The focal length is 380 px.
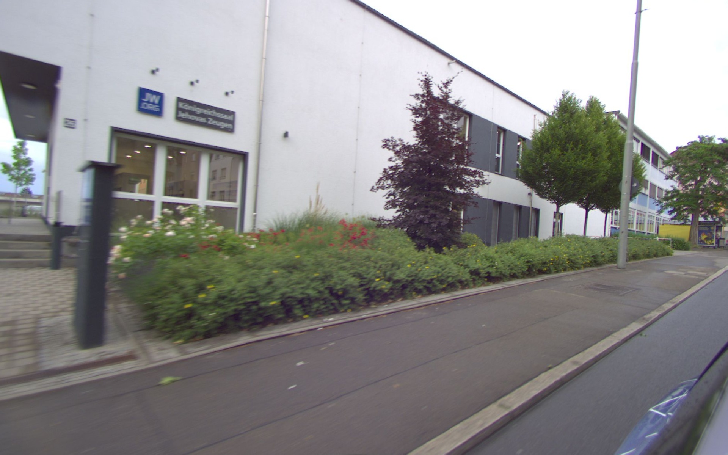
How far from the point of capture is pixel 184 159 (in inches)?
676

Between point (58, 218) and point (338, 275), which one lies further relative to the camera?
point (58, 218)

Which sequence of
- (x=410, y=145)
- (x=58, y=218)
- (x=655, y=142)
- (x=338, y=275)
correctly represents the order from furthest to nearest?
(x=655, y=142)
(x=410, y=145)
(x=58, y=218)
(x=338, y=275)

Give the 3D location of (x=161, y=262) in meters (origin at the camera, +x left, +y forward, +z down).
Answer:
(2.98, 5.67, 0.56)

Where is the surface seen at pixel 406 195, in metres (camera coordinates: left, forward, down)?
(-1.45, 11.51, -0.80)

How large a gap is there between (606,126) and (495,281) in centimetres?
1592

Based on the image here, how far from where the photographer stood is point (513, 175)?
2253 centimetres

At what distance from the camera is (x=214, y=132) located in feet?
35.8

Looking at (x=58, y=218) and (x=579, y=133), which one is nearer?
(x=58, y=218)

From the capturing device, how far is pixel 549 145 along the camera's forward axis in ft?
57.7

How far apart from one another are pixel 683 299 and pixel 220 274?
862 cm

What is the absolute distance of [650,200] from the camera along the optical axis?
38.9 metres

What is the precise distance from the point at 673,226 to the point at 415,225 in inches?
1798

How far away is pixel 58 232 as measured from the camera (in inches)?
300

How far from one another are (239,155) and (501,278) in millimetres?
8284

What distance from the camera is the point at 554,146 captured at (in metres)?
17.4

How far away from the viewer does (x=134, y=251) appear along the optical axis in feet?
18.6

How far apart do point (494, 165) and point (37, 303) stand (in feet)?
66.5

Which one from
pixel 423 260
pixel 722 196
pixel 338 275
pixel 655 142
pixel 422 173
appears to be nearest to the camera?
pixel 338 275

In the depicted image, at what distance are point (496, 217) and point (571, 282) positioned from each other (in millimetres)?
13528

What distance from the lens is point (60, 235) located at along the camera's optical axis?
8.27 metres

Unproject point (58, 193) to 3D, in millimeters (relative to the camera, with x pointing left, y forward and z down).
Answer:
(6824, 8552, -644)

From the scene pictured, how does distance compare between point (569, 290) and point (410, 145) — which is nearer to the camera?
point (569, 290)
